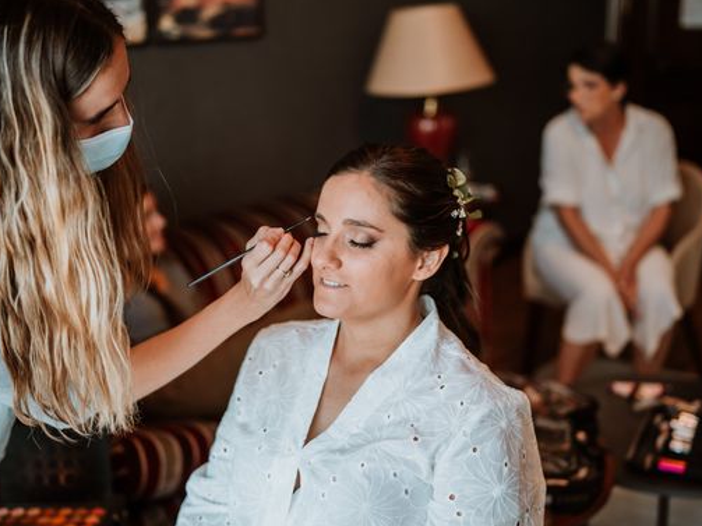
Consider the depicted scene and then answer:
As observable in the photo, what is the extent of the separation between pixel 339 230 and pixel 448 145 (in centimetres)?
226

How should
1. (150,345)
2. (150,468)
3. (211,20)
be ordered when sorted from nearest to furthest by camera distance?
1. (150,345)
2. (150,468)
3. (211,20)

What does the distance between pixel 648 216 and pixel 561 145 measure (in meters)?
0.39

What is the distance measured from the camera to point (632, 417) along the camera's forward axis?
7.87 feet

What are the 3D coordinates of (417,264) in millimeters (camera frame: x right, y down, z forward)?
(108, 2, 1528)

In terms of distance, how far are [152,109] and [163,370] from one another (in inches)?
67.3

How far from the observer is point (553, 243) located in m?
3.33

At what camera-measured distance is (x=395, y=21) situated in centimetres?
351

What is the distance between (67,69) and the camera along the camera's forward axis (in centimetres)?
112

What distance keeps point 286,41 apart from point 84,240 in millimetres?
2347

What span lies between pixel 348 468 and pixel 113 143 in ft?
1.89

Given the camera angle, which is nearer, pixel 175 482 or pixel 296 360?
pixel 296 360

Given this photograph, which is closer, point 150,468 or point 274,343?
point 274,343

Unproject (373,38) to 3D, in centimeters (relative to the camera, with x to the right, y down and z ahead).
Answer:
(9, -89, 378)

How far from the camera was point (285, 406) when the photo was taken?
1.53 meters

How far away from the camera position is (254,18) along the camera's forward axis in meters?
3.21

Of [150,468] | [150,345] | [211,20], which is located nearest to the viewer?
[150,345]

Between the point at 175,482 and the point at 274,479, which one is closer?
the point at 274,479

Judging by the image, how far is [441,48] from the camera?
3.45 metres

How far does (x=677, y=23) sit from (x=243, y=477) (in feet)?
14.7

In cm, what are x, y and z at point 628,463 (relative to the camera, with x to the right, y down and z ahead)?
(61, 44, 209)

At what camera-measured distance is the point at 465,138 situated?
444 centimetres

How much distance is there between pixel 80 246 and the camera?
1172 millimetres
